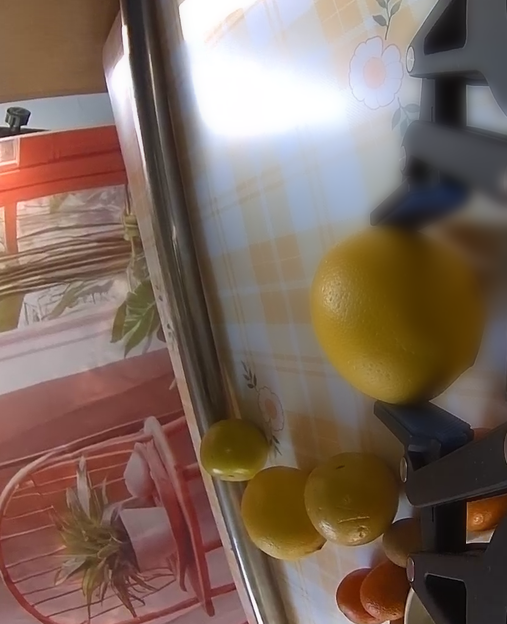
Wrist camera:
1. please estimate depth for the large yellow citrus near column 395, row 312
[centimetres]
11.0 centimeters.
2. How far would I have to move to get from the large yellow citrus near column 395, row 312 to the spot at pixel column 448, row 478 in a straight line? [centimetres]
4.7 centimeters.
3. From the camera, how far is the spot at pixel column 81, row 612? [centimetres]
67.2 centimeters.
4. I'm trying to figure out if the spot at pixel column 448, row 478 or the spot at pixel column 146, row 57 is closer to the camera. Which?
The spot at pixel column 448, row 478.
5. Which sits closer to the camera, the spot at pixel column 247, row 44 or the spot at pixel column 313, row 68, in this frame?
The spot at pixel column 313, row 68.
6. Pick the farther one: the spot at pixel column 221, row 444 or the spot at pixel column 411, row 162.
The spot at pixel column 221, row 444.
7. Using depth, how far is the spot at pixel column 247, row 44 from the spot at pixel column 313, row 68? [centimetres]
6.0 centimeters.
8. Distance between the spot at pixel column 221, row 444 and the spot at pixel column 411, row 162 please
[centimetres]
24.8 centimeters.
